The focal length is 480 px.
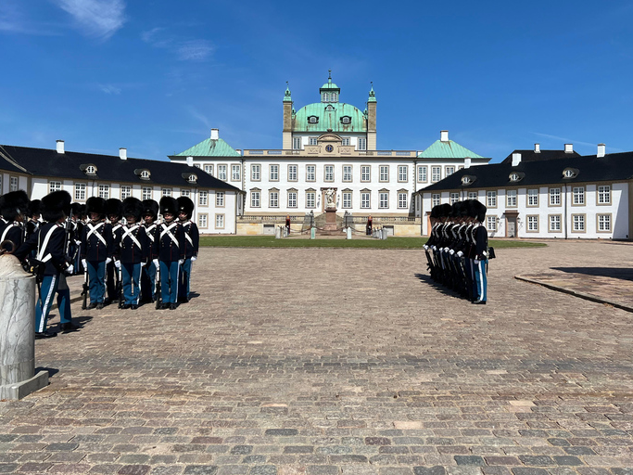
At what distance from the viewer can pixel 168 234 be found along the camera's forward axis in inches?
368

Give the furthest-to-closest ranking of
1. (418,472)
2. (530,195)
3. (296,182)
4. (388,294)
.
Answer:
(296,182) > (530,195) > (388,294) > (418,472)

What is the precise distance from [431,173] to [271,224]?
2800cm

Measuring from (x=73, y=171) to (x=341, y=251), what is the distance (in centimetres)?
4275

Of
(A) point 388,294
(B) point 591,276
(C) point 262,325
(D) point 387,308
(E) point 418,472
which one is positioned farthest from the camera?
(B) point 591,276

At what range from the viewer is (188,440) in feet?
11.2

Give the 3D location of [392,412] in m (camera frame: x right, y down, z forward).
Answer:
(0.63, 1.44, 3.91)

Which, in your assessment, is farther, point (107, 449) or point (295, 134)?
point (295, 134)

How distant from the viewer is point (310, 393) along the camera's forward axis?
4365 millimetres

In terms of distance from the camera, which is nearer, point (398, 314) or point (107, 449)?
point (107, 449)

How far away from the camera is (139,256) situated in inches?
371

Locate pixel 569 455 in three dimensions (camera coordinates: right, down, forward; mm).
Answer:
(1692, 1452, 3158)

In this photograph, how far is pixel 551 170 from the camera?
181 ft

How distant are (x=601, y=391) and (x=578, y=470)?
1.79 metres

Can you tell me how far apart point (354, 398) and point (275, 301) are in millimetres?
5621

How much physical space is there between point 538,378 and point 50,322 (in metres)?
7.30

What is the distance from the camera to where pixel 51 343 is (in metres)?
6.43

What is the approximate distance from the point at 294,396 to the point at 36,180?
58834mm

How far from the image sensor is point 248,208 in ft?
240

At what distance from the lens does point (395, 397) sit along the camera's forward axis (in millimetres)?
4265

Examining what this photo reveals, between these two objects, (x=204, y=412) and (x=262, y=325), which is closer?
(x=204, y=412)

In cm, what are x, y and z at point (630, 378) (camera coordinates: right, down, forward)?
(317, 142, 476)

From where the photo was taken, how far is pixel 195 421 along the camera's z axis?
12.2 feet
